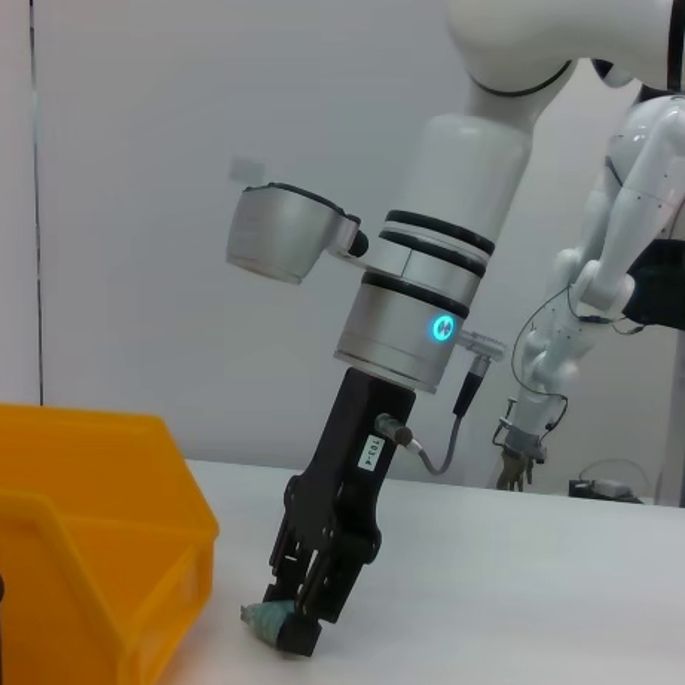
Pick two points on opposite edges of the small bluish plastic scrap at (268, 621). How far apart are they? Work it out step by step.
Physical span ~ 2.2 cm
Edge pixels: (268, 602), (268, 644)
Span in pixels = 644 - 602 = 42 px
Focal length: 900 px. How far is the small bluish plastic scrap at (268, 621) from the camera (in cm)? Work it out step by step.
Depth = focal length * physical span / span in pixels = 900 * 2.2 / 42 = 47.1 cm
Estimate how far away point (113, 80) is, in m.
0.81
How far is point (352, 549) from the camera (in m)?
0.43
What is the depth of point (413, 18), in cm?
74.5
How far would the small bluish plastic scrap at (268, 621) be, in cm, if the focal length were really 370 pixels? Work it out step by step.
Depth = focal length * physical span / span in pixels = 370 * 2.2 / 42 = 19.4 cm
